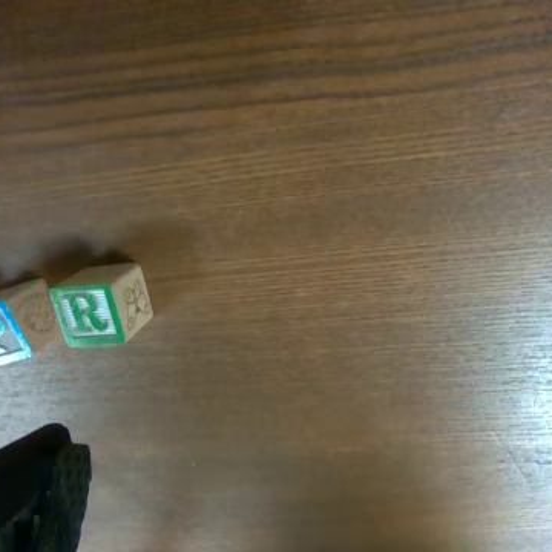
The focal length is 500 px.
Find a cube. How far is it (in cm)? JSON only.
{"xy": [101, 304], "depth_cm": 22.1}
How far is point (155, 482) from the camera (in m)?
0.29
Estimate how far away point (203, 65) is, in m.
0.21
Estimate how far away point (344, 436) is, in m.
0.27
